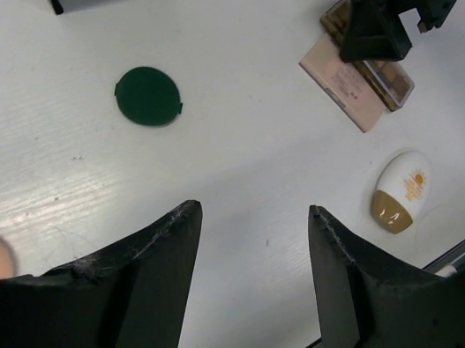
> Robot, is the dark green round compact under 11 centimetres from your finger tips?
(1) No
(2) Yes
1
